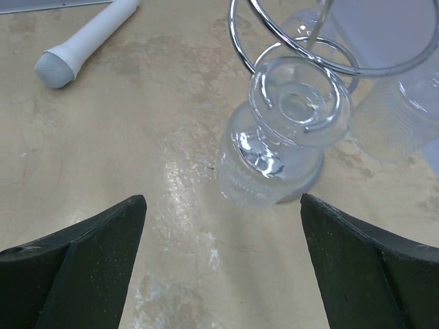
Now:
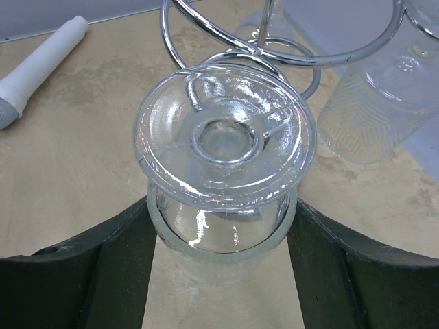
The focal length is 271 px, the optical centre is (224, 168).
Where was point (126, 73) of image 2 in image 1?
[171, 51]
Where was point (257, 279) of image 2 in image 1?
[270, 252]
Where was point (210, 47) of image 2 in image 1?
[251, 35]
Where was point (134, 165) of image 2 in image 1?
[172, 137]
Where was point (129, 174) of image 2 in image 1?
[166, 144]
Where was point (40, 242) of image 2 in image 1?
[85, 193]
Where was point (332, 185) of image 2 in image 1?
[348, 180]
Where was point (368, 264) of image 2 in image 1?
on the gripper
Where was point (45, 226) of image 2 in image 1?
[90, 179]
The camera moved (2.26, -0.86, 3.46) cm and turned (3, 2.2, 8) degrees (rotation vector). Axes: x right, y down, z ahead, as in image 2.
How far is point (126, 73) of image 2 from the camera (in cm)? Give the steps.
In image 1: (171, 51)
Lens distortion: small
Without the rotation = (171, 51) rotated by (-3, -2.2, -8) degrees = (147, 75)
Shift in x = 147 − 126 = 21 px
Pixels from centre = 147 − 224 = -77 px
Depth = (focal length × move right − pixels from centre × move ahead) ÷ shift = (271 × 2.26 − (-77) × 3.46) ÷ 21 = (612.46 − (-266.42)) ÷ 21 = 878.88 ÷ 21 = 41.9 cm
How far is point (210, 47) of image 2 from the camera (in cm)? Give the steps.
In image 1: (251, 35)
Lens distortion: small
Without the rotation = (251, 35) rotated by (-3, -2.2, -8) degrees = (223, 51)
Shift in x = 223 − 210 = 13 px
Pixels from centre = 223 − 224 = -1 px
Depth = (focal length × move right − pixels from centre × move ahead) ÷ shift = (271 × 2.26 − (-1) × 3.46) ÷ 13 = (612.46 − (-3.46)) ÷ 13 = 615.92 ÷ 13 = 47.4 cm
